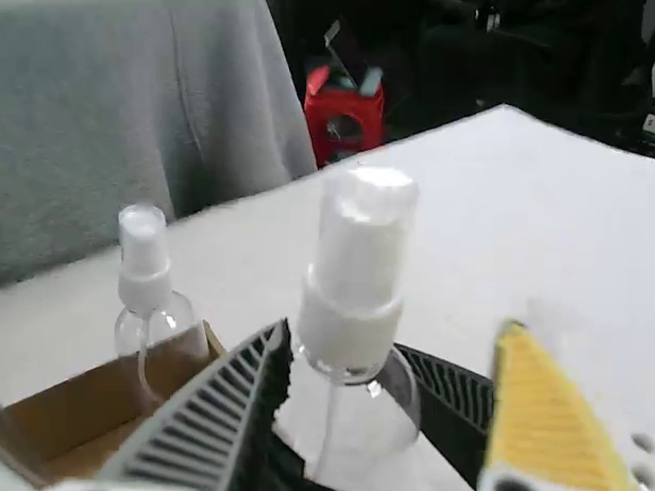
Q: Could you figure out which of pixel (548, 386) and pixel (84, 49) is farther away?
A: Pixel (84, 49) is further.
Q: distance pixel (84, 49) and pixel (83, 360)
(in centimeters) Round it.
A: About 27 centimeters, straight-line.
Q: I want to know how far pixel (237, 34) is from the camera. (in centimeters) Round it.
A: Pixel (237, 34) sits about 52 centimeters away.
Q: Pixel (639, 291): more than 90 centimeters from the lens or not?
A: No
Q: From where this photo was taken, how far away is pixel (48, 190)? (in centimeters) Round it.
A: Roughly 46 centimeters.
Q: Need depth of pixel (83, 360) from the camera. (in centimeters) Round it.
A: It's roughly 40 centimeters from the lens.
